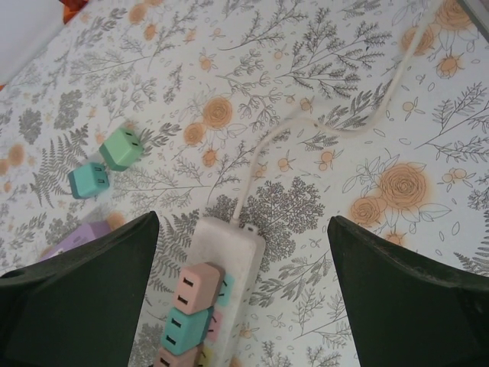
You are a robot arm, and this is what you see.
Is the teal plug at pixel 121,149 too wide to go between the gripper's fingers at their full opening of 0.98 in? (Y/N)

Y

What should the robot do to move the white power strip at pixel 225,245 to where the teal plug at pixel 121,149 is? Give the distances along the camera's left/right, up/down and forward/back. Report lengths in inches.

Left: 5.5 in; up: 4.2 in; forward: 3.3 in

